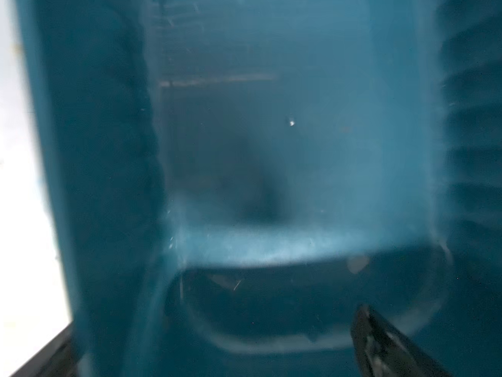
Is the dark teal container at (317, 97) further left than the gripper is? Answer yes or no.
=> No
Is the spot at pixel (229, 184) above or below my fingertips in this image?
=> Above
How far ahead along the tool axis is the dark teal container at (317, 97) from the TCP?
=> 6.6 cm
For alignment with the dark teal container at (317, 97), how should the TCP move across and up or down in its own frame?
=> Right 4.7 cm; up 5.9 cm
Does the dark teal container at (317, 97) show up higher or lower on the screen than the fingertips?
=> Higher
